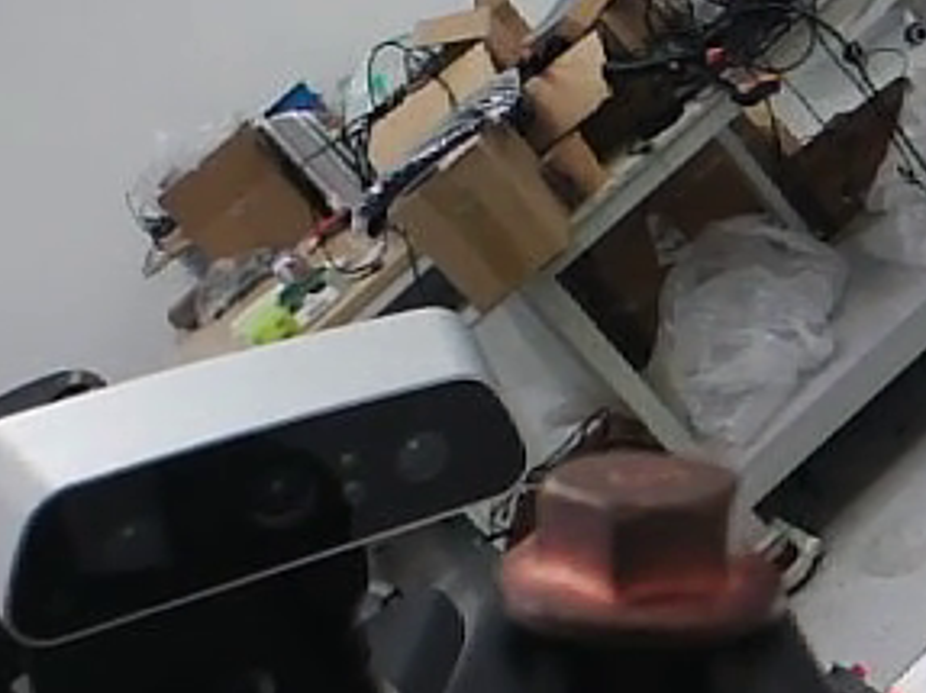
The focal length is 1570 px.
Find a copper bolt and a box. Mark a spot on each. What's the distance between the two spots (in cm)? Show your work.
Copper bolt: pixel (624, 559), depth ~ 10.4 cm
Box: pixel (488, 220), depth ~ 226.9 cm
Offset in the image plane ~ 21.8 cm
Depth offset = 226.9 - 10.4 = 216.5 cm
Total distance = sqrt(offset in the image plane**2 + depth offset**2) = sqrt(21.8**2 + 216.5**2) = 217.6 cm
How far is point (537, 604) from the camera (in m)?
0.11
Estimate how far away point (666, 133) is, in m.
2.43
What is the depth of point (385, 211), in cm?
237.4
